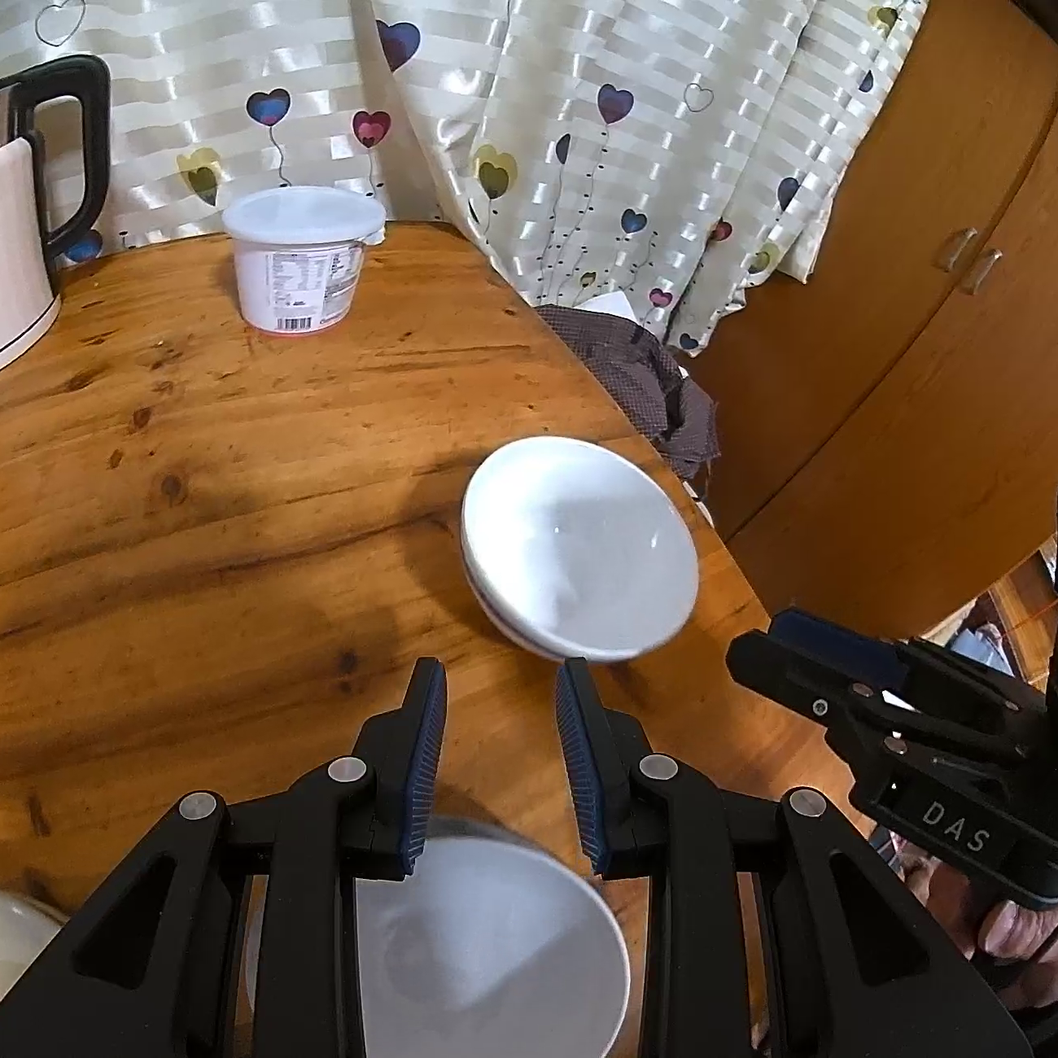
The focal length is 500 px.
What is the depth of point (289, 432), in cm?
27.4
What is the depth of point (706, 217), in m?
0.642
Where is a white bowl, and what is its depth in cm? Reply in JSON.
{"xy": [579, 548], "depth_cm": 25.6}
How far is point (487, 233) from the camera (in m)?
0.589
